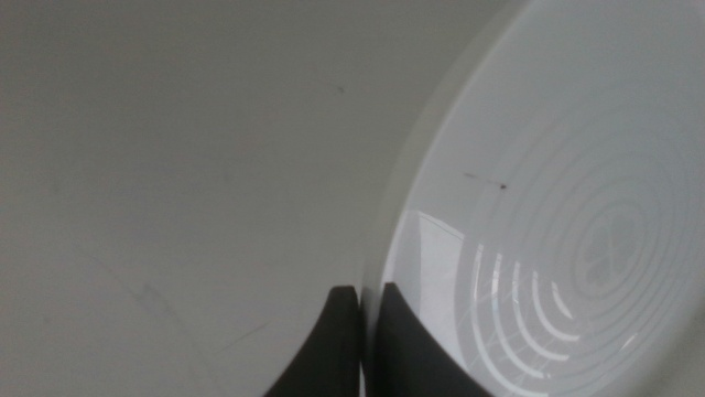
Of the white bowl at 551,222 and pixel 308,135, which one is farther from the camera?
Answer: pixel 308,135
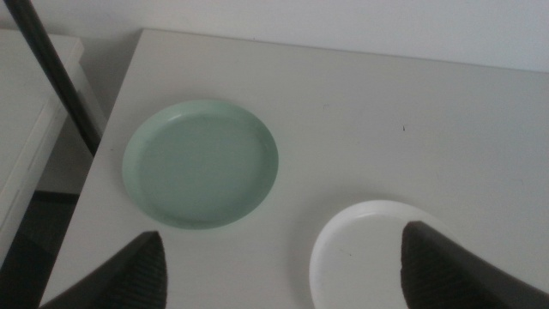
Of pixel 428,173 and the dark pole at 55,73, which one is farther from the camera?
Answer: pixel 428,173
